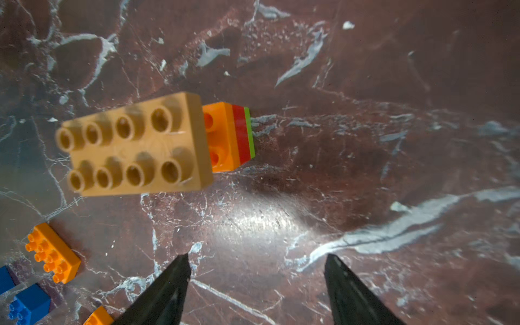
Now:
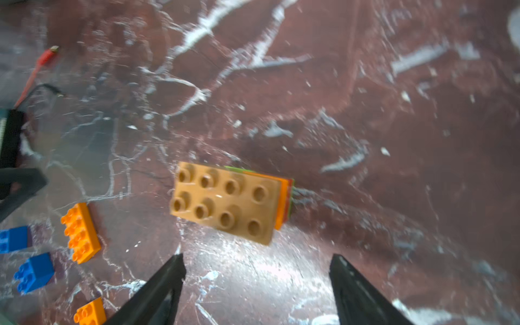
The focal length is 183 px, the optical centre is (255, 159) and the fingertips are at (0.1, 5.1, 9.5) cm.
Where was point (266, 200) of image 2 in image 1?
[174, 124]
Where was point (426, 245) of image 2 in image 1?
[419, 127]
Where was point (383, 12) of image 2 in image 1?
out of view
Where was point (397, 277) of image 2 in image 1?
[391, 177]
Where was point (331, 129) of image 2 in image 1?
[274, 23]
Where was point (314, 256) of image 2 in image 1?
[294, 188]
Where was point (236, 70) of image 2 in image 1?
out of view
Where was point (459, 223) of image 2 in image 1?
[454, 86]
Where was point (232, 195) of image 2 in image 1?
[131, 138]
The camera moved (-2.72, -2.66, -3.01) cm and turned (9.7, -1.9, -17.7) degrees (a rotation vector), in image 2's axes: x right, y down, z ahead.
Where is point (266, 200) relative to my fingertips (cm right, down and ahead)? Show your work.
Same point in image 1: (174, 124)
Lens distortion: small
Without the rotation = (174, 124) rotated by (-9.7, 1.9, 17.7) degrees = (192, 134)
Disparity in x = 192 − 266 = -74 px
Pixels from centre = 192 − 255 = -63 px
Depth = (focal length × move right − pixels from centre × move ahead) ÷ disparity = (183 × (-2.72) − (-63) × (-3.01)) ÷ (-74) = (-497.76 − 189.63) ÷ (-74) = -687.39 ÷ (-74) = 9.3 cm
Right of the camera ≈ 0.6 cm
Down from the camera ≈ 1.9 cm
From the fingertips = (right, down, depth) − fingertips = (0.6, 1.9, 9.3) − (0.1, 5.1, 9.5) = (0.5, -3.2, -0.2) cm
If I closed now, would that point be between the fingertips? no
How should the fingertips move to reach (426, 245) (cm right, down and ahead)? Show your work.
Same point in image 1: (419, 127)
Lens distortion: small, but non-square pixels can throw off triangulation
Estimated depth ≈ 12.5 cm
Right of the camera ≈ 11.7 cm
Down from the camera ≈ 5.5 cm
From the fingertips = (right, down, depth) − fingertips = (11.7, 5.5, 12.5) − (0.1, 5.1, 9.5) = (11.6, 0.4, 3.0) cm
If I closed now, would that point be between the fingertips? no
